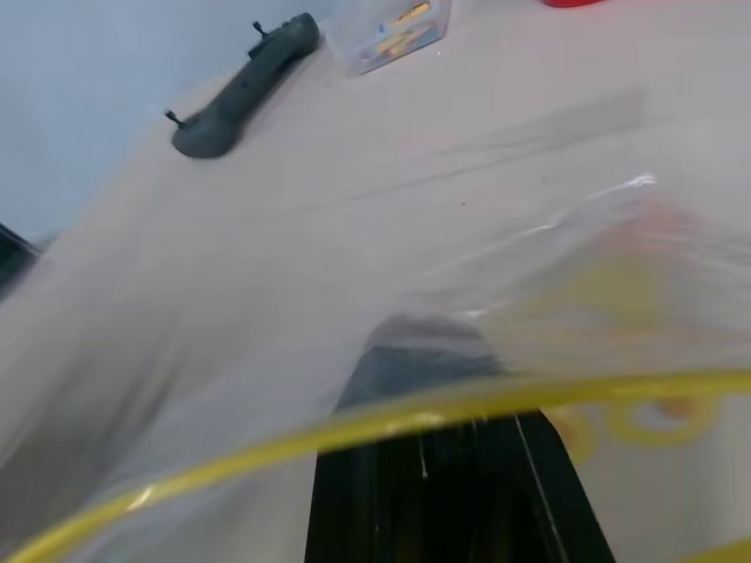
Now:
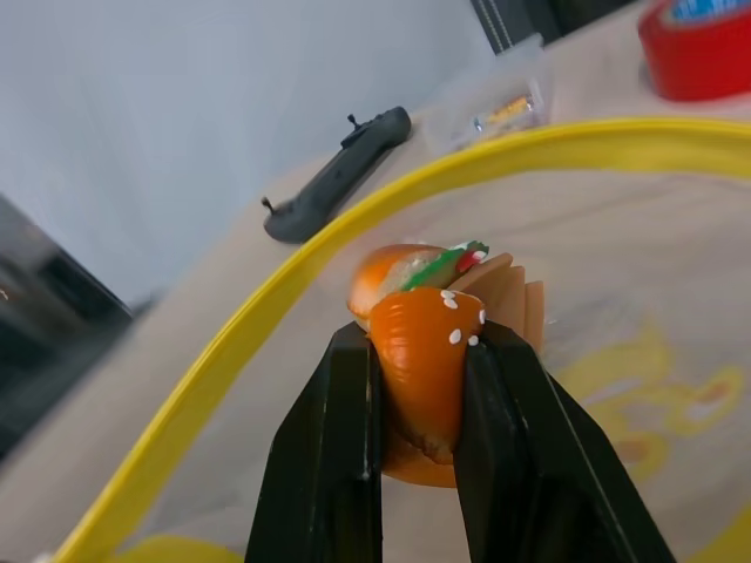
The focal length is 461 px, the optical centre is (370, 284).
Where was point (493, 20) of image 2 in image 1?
out of view
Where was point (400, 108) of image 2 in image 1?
[307, 14]
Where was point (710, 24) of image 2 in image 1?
out of view
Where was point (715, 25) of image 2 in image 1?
out of view
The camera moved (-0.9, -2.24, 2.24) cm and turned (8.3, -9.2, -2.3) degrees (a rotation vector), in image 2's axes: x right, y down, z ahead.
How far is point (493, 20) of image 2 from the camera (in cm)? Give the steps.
In image 1: out of view, so can't triangulate
Depth by eye ≈ 66.1 cm
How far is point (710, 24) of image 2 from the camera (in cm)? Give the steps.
In image 1: out of view, so can't triangulate
Depth by eye ≈ 24.8 cm
